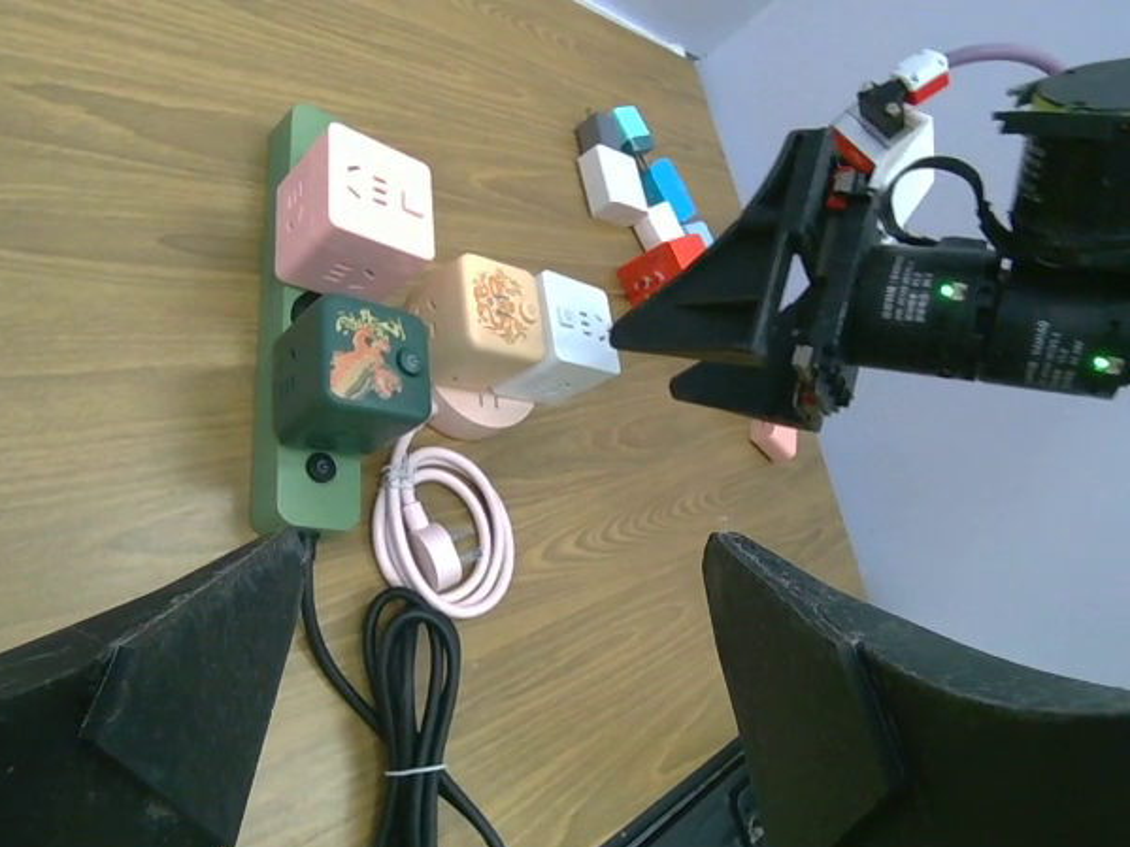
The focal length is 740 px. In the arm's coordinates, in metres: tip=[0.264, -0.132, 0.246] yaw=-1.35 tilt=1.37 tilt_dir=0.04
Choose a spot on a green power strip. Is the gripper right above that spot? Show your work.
Green power strip: pixel (285, 498)
Going straight down, the gripper lands at: (146, 668)
Error right in the picture ~ 0.038 m
Error up in the picture ~ 0.079 m
Picture right, in the arm's axes = (cos(yaw), sin(yaw)) = (cos(-1.35), sin(-1.35)) = (0.219, -0.976)
Picture up, in the arm's axes = (-sin(yaw), cos(yaw)) = (0.976, 0.219)
Move = error right * picture right + error up * picture up = 0.038 * (0.219, -0.976) + 0.079 * (0.976, 0.219) = (0.085, -0.020) m
Target = tip + move = (0.264, -0.132) + (0.085, -0.020) = (0.349, -0.152) m
Length of the move = sqrt(0.085**2 + (-0.020)**2) = 0.087 m
Lined up (within 0.02 m)? 0.087 >= 0.02, so no
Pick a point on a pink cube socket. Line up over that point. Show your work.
Pink cube socket: pixel (357, 199)
Going straight down, the gripper lands at: (146, 668)
Error right in the picture ~ 0.026 m
Error up in the picture ~ 0.207 m
Picture right, in the arm's axes = (cos(yaw), sin(yaw)) = (cos(-1.35), sin(-1.35)) = (0.219, -0.976)
Picture up, in the arm's axes = (-sin(yaw), cos(yaw)) = (0.976, 0.219)
Move = error right * picture right + error up * picture up = 0.026 * (0.219, -0.976) + 0.207 * (0.976, 0.219) = (0.208, 0.020) m
Target = tip + move = (0.264, -0.132) + (0.208, 0.020) = (0.472, -0.112) m
Length of the move = sqrt(0.208**2 + 0.020**2) = 0.209 m
Lined up before the move (within 0.02 m)? 0.209 >= 0.02, so no
